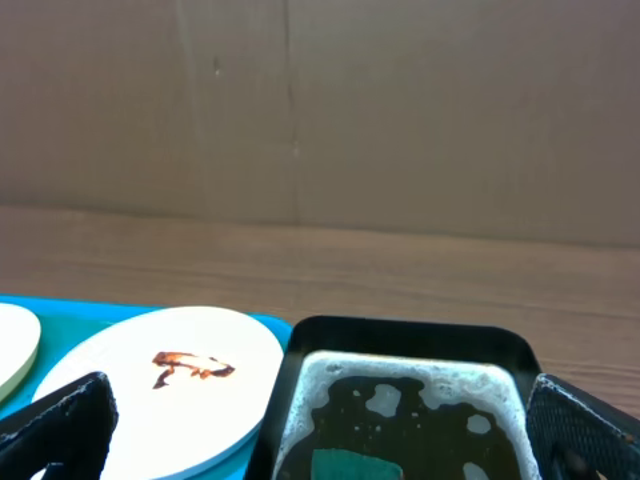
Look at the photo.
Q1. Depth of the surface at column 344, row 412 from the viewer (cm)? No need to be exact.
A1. 32 centimetres from the camera.

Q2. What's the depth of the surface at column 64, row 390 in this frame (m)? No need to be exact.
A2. 0.08 metres from the camera.

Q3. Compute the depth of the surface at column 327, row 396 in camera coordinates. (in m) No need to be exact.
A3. It's about 0.33 metres away.

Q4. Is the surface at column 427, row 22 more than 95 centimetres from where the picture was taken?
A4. no

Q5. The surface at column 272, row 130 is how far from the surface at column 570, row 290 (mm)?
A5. Just about 421 millimetres.

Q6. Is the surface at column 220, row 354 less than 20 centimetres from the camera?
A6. no

